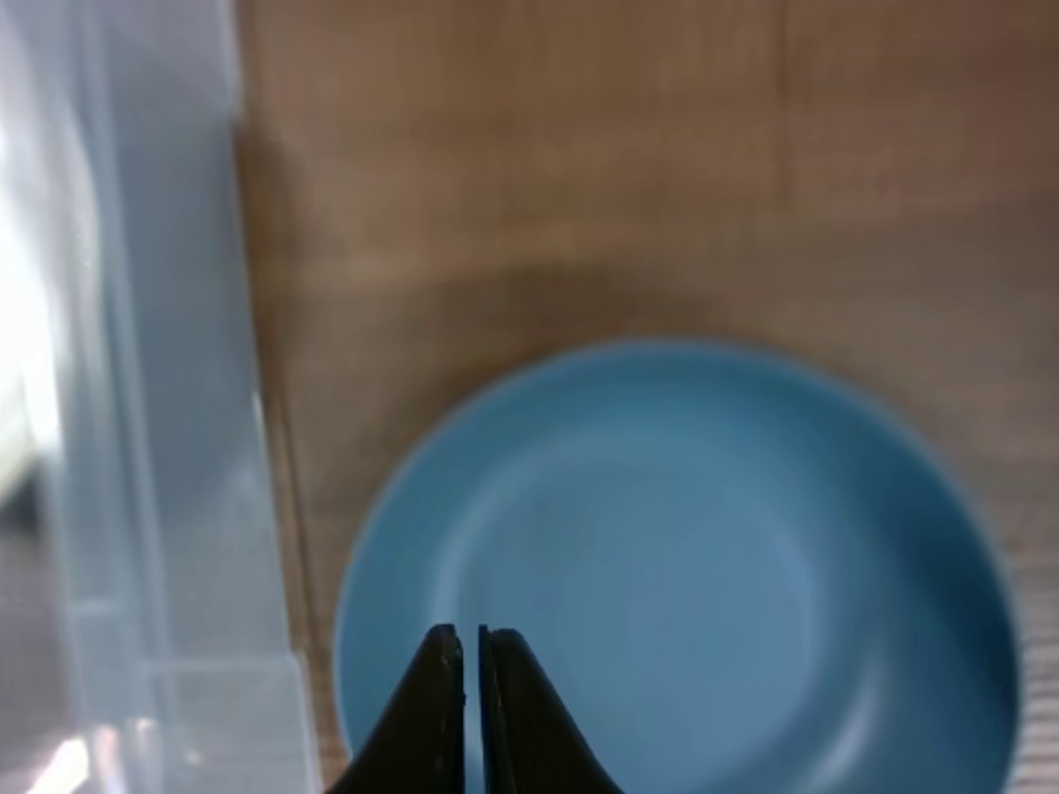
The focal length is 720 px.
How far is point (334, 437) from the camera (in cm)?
26.7
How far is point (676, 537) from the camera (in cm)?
25.4
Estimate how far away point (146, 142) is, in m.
0.268
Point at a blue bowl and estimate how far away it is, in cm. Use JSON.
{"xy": [667, 508], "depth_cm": 25.4}
